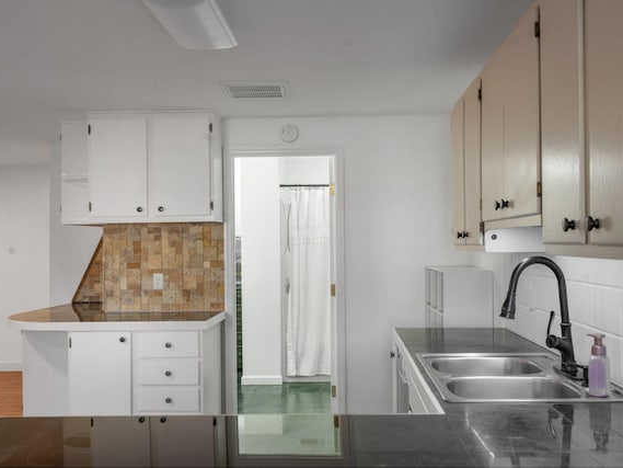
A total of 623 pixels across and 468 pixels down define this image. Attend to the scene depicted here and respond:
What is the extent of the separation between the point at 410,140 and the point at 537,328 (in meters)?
1.73

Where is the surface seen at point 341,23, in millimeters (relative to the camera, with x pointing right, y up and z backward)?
(125, 886, -2161)

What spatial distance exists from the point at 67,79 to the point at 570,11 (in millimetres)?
2566

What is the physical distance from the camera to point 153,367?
3328 millimetres

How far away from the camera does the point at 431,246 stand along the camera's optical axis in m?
3.68

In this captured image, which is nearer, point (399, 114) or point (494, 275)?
point (494, 275)

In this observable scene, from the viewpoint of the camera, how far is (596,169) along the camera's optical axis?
1.19 meters

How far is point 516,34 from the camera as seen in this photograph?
5.69ft

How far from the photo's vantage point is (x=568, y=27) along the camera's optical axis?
1.33 meters

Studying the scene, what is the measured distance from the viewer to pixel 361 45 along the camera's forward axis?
94.5 inches

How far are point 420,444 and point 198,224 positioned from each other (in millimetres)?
2883

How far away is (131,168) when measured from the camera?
11.6 feet

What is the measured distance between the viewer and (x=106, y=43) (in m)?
2.36

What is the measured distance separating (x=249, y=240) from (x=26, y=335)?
1.97 metres

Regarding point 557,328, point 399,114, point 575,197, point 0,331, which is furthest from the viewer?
point 0,331

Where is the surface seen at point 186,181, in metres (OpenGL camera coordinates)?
(-0.85, 0.36, -3.54)

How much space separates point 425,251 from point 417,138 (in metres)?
0.82

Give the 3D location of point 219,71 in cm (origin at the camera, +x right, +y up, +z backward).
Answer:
(-49, 86, -275)

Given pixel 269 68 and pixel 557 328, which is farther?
pixel 269 68

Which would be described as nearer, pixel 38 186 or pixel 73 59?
pixel 73 59

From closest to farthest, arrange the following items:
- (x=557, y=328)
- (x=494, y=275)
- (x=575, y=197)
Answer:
(x=575, y=197) < (x=557, y=328) < (x=494, y=275)

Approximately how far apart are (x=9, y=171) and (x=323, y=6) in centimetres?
547

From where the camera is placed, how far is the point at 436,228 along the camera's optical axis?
368cm
